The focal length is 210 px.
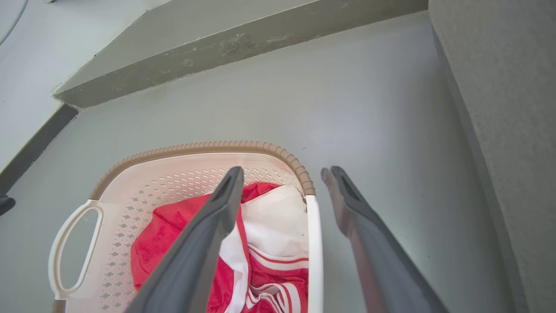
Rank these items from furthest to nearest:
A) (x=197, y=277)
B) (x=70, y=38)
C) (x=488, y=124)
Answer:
(x=70, y=38), (x=488, y=124), (x=197, y=277)

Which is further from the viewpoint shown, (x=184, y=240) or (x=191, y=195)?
(x=191, y=195)

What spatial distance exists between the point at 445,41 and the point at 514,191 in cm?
20.0

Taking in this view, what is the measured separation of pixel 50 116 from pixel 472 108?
1.005 meters

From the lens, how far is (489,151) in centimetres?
18.8

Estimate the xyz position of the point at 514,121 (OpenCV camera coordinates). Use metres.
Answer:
(0.204, -0.028, 0.173)

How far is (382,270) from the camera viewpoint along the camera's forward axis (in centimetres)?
6.0

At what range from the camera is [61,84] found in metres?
0.600

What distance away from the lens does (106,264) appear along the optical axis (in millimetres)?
245

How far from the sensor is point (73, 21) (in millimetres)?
549

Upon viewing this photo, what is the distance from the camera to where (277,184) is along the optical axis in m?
0.266

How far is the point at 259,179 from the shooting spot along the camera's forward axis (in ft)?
0.874

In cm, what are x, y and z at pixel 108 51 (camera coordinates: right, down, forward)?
(-50.5, -30.3, 60.1)

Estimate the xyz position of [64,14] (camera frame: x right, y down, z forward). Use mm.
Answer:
(-585, -381, 529)

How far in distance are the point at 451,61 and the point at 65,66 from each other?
917 millimetres

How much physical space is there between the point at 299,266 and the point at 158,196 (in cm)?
21.7

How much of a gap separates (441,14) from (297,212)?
327mm

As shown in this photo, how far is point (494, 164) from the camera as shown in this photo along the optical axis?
0.182 m

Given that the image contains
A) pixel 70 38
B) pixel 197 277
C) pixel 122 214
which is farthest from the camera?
pixel 70 38

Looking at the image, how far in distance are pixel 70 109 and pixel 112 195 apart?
2.035 feet

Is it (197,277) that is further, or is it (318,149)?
(318,149)

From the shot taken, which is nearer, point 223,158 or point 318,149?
point 223,158

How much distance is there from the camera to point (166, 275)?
0.055 metres
